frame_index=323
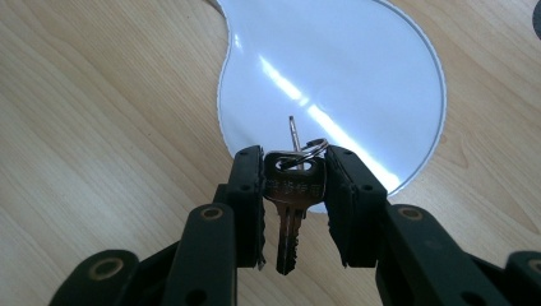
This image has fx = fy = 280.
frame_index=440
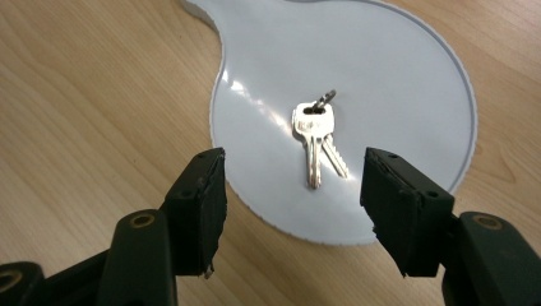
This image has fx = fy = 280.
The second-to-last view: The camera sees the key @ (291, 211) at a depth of 10.2 centimeters.
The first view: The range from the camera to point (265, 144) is 21.2 centimeters.
